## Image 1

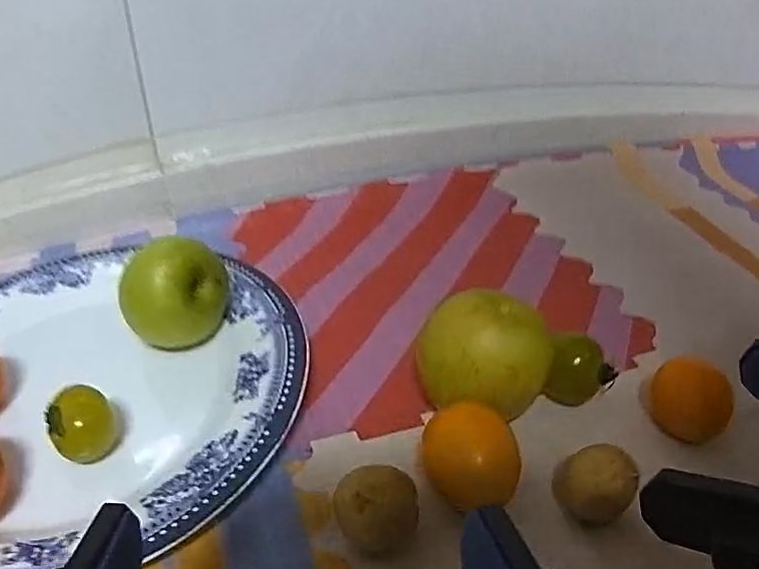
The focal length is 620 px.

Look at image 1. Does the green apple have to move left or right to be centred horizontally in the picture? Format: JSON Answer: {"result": "right"}
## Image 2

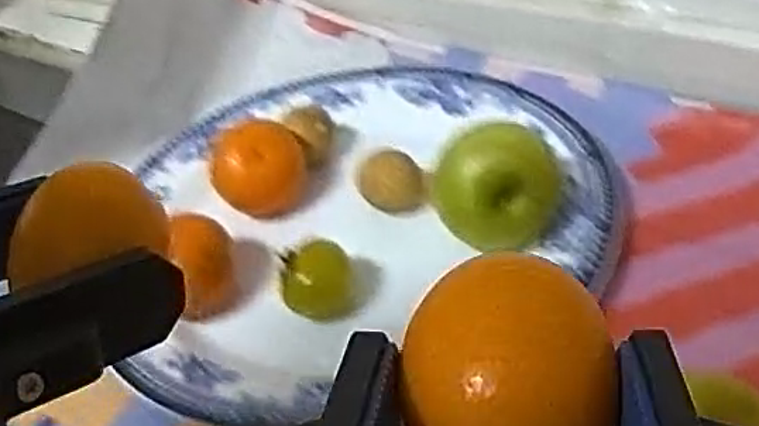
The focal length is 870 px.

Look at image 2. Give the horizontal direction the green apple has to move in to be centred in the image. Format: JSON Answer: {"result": "left"}
